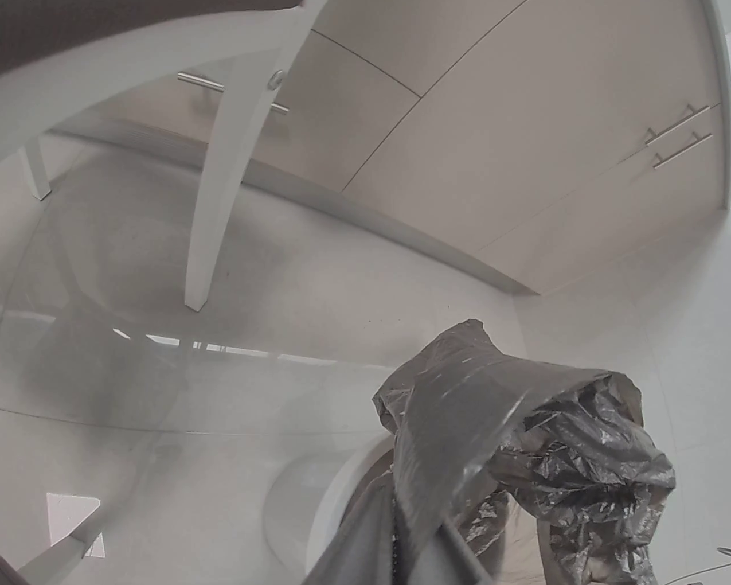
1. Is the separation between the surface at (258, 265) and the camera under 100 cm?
yes
